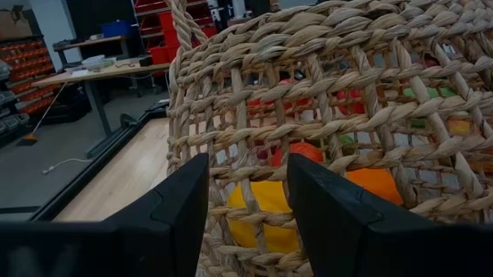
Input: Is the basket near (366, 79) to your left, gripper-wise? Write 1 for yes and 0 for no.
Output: 0
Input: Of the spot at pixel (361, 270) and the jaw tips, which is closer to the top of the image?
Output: the jaw tips
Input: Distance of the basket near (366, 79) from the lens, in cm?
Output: 13.1
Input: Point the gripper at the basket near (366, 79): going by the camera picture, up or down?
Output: up
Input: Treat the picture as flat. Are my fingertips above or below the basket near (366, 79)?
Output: below
